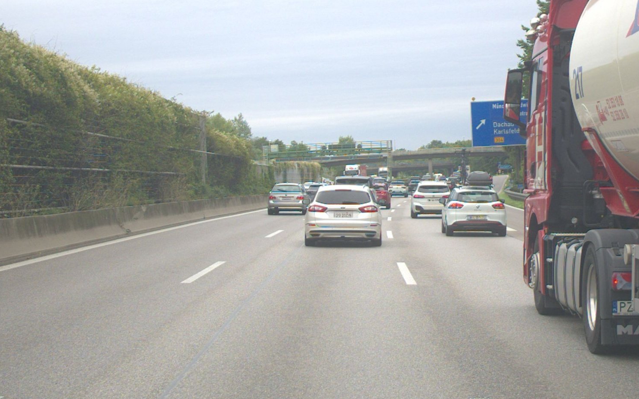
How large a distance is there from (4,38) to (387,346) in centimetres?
1814

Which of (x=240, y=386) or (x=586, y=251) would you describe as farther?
(x=586, y=251)

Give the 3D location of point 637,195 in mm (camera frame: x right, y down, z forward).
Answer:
(3038, -40, 14038)

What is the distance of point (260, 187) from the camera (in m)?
79.5

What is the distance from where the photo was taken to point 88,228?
117ft

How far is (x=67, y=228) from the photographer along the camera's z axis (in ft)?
109

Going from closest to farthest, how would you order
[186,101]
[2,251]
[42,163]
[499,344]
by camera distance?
1. [499,344]
2. [2,251]
3. [42,163]
4. [186,101]

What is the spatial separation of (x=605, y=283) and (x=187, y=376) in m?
3.79

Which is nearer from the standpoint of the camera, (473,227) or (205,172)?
(473,227)

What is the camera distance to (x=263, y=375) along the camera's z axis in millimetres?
11670

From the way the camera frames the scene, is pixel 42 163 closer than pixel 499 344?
No

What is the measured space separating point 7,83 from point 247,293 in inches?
482

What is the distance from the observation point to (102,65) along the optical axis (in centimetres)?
4247

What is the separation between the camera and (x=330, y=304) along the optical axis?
1808cm

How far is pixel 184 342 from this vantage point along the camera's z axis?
14.0 m

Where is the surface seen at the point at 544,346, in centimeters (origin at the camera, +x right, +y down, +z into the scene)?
(209, 136, 1365)

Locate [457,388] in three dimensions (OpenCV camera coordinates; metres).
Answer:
(1.01, 1.37, 10.75)

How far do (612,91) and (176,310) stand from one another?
21.7ft

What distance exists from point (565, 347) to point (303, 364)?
274cm

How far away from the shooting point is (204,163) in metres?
60.8

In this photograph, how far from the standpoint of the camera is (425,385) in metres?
11.1

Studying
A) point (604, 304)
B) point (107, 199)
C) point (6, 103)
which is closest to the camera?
point (604, 304)

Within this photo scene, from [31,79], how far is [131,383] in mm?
21179
